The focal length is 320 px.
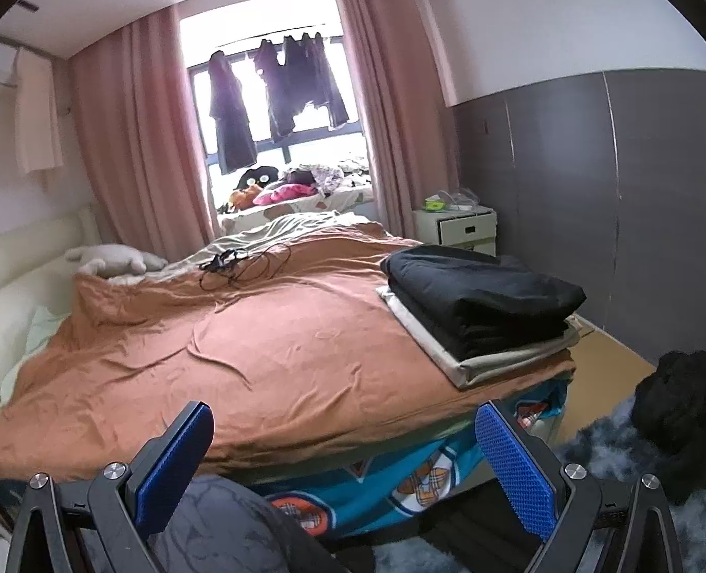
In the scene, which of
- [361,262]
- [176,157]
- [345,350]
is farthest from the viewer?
[176,157]

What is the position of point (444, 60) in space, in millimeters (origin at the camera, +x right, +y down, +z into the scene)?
(682, -1692, 1836)

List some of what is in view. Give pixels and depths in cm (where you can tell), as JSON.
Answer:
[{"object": "white nightstand", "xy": [456, 226], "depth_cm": 180.1}, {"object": "folded beige cloth", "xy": [494, 359], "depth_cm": 48.7}, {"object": "grey shaggy rug", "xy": [595, 453], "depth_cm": 62.4}, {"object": "loose black garment", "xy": [687, 411]}]

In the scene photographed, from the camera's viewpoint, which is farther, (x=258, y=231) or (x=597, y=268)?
(x=258, y=231)

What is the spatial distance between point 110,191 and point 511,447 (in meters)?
2.470

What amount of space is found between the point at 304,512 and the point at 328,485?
83 mm

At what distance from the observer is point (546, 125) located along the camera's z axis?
121.0cm

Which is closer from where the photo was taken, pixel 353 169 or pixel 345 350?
pixel 345 350

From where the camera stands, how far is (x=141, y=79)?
1435 mm

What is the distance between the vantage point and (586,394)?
846 millimetres

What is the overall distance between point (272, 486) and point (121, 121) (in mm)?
2348

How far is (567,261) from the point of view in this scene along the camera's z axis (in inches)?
52.85

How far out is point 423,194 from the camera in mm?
2114

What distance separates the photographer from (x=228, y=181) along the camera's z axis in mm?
2590

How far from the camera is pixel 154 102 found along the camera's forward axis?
5.053 feet

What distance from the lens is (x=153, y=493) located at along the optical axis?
61mm

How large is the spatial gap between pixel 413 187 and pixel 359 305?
1.485 m

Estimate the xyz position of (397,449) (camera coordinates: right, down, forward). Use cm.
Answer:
(8.1, 28.8, 50.6)
